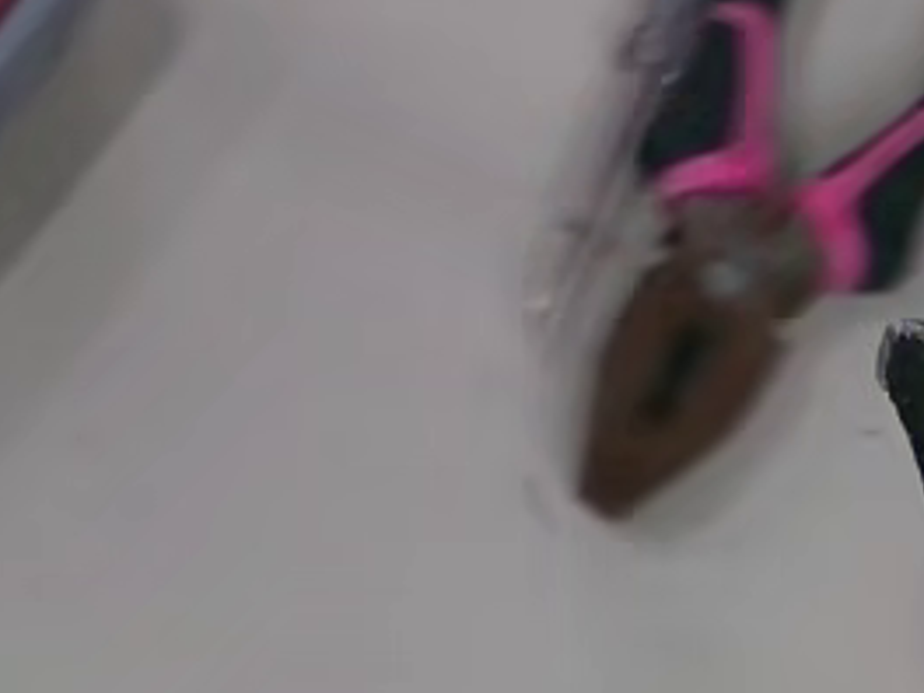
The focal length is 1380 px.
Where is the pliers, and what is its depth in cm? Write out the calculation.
Position in the image: (761, 243)
Edges: (651, 120), (914, 251)
Apparent size = sqrt((914 - 651)**2 + (251 - 120)**2) = 294 px
Physical size ~ 4.8 cm
Distance = focal length * physical size / apparent size = 1380 * 4.8 / 294 = 22.5 cm
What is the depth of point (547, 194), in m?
0.239
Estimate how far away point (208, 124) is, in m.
0.245
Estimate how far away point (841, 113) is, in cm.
24.5
